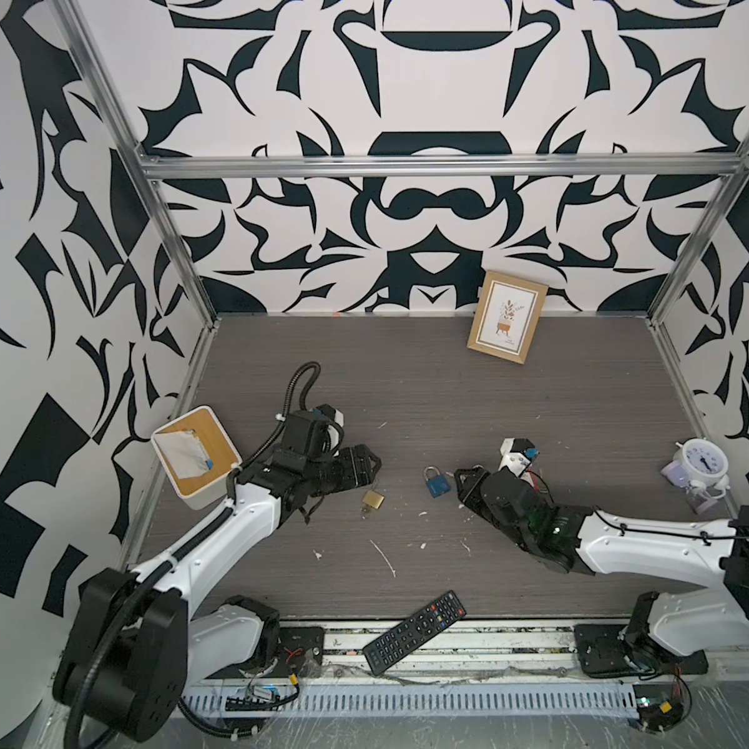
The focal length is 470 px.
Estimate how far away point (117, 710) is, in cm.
39.9
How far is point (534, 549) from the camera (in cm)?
64.3
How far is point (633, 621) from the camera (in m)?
0.68
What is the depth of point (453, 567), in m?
0.85
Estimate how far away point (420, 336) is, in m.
1.22
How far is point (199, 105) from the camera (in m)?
0.88
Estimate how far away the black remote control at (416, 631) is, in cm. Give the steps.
Real span ≈ 17.6 cm
Edges: (369, 662), (462, 600)
Span in the image = √((462 − 369)² + (662 − 600)²) = 112 px
Distance from the camera = focal length × real span / span in the image = 470 × 17.6 / 112 = 73.9 cm
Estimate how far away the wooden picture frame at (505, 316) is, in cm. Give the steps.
Real span ≈ 18.7 cm
Edges: (493, 354), (517, 278)
Span in the image = √((517 − 493)² + (354 − 278)²) = 80 px
Distance from the camera = focal length × real span / span in the image = 470 × 18.7 / 80 = 109.9 cm
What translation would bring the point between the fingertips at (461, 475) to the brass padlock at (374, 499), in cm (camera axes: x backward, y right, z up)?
-6.0, -16.3, -6.1
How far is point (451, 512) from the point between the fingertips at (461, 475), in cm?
9.5
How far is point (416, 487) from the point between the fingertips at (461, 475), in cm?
11.5
